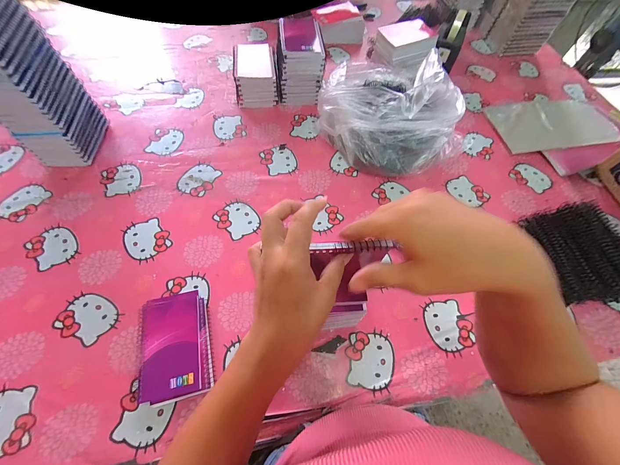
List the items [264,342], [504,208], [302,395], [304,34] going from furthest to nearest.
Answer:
[304,34], [504,208], [302,395], [264,342]

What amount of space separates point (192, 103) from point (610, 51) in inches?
80.86

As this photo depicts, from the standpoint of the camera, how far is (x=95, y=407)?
1.210 feet

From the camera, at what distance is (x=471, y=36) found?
0.87m

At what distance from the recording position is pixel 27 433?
0.35m

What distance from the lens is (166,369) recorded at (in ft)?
1.23

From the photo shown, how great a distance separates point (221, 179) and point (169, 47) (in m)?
0.53

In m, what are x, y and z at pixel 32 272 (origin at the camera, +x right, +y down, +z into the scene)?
(-0.461, 0.067, 0.450)

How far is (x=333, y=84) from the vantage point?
54.8 cm

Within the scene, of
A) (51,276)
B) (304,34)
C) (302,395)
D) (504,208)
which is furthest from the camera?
(304,34)

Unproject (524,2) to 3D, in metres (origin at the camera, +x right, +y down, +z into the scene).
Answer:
(0.574, -0.617, 0.727)

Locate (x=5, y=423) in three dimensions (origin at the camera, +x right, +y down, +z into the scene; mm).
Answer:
(-400, 251, 356)

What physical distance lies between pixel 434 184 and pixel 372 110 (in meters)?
0.20

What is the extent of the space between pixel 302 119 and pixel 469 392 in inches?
24.50

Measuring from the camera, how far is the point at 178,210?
522mm

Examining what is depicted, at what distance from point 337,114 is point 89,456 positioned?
0.65 m

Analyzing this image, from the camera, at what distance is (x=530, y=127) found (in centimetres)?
75.0

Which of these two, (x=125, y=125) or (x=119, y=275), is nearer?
(x=119, y=275)

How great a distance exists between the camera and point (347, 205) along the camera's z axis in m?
0.54

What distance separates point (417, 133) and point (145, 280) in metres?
0.57

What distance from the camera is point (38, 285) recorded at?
440 mm

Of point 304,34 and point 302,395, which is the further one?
point 304,34

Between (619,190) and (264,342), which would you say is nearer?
(264,342)
